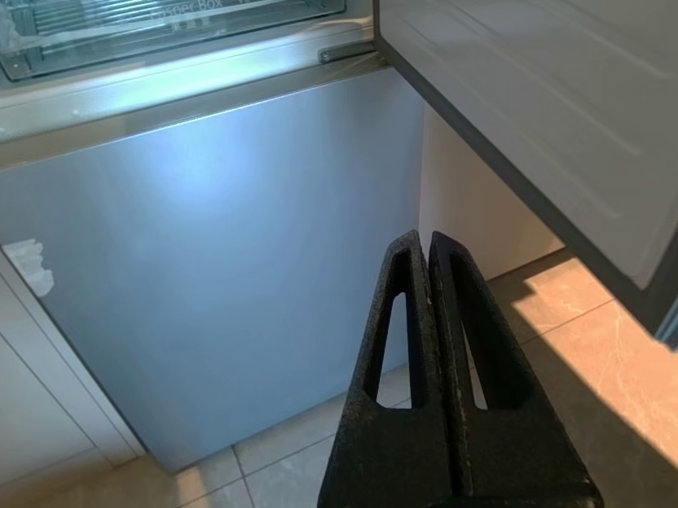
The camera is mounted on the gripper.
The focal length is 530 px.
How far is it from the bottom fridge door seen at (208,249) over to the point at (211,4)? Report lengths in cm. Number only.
34.8
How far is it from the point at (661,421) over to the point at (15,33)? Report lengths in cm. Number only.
139.0
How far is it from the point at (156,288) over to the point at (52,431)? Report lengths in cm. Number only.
45.4
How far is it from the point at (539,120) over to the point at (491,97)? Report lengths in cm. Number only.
8.0
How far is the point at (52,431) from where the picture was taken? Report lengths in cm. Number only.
106.7
